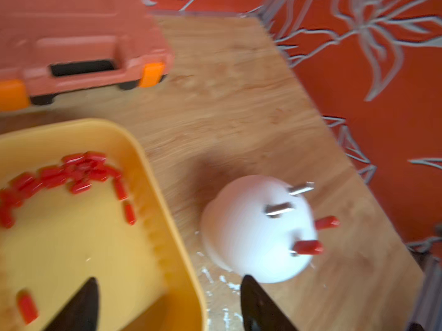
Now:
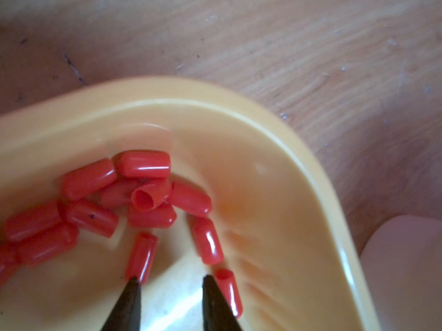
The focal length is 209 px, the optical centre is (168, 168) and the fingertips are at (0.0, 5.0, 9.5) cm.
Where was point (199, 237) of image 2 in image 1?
[117, 187]
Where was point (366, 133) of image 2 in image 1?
[199, 160]
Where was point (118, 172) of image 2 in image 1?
[85, 158]
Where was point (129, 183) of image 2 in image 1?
[89, 162]
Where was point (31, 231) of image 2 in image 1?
[50, 174]
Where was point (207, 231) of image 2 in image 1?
[120, 184]
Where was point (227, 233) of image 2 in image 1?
[129, 187]
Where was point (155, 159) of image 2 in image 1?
[99, 154]
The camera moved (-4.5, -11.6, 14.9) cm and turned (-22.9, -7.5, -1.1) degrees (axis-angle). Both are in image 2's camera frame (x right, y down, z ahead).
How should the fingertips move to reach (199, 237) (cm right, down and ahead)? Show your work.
In image 1: (117, 187)
Lens distortion: small
With the camera's turn undone = (117, 187) rotated by (22.9, 7.5, 1.1) degrees = (144, 101)
Parallax in y = 101 - 237 = -136 px
Pixels from centre = 101 - 168 = -67 px
Depth = (focal length × move down - pixels from centre × move ahead) / parallax = (209 × (-11.6) - (-67) × 14.9) / (-136) = (-2424.4 - (-998.3)) / (-136) = -1426.1 / (-136) = 10.5 cm
Right of the camera ≈ 1.6 cm
Down from the camera ≈ 3.2 cm
From the fingertips = (right, down, depth) - fingertips = (1.6, 3.2, 10.5) - (0.0, 5.0, 9.5) = (1.6, -1.8, 1.0) cm
Between the fingers? no
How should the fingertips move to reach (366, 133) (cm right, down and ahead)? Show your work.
In image 1: (199, 160)
Lens distortion: small
With the camera's turn undone = (199, 160) rotated by (22.9, 7.5, 1.1) degrees = (234, 69)
Parallax in x = 234 - 366 = -132 px
Pixels from centre = 234 - 168 = 66 px
Depth = (focal length × move right - pixels from centre × move ahead) / parallax = (209 × (-4.5) - 66 × 14.9) / (-132) = (-940.5 - 983.4) / (-132) = -1923.9 / (-132) = 14.6 cm
Right of the camera = (x - centre x) × depth / focal length = (366 - 168) × 14.6 / 209 = 13.8 cm
Down from the camera = (y - centre y) × depth / focal length = (133 - 168) × 14.6 / 209 = -2.4 cm
From the fingertips = (right, down, depth) - fingertips = (13.8, -2.4, 14.6) - (0.0, 5.0, 9.5) = (13.8, -7.4, 5.1) cm
Between the fingers? no
